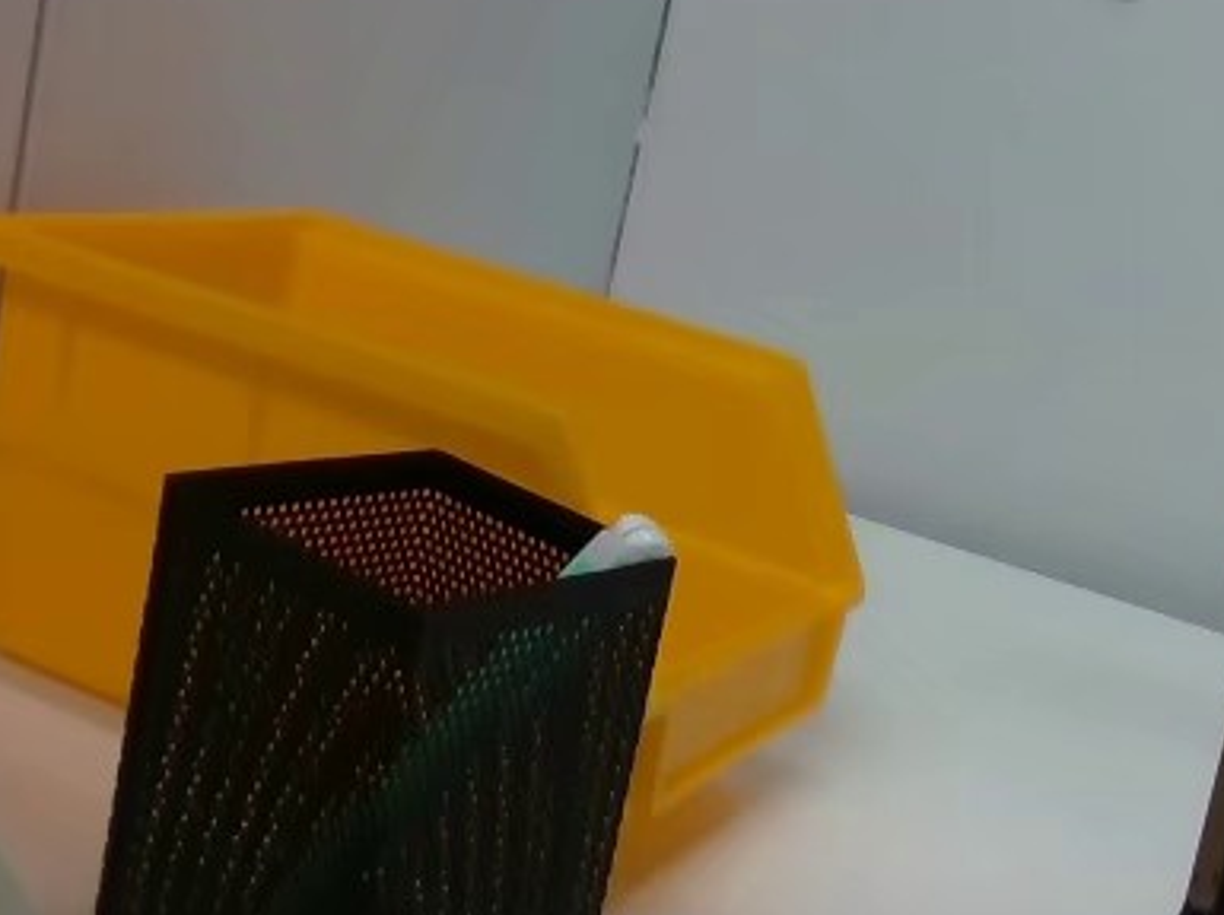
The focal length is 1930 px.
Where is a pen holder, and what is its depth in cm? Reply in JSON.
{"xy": [386, 716], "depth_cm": 33.2}
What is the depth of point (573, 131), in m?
0.868
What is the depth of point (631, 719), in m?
0.382
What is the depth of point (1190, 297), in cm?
85.0
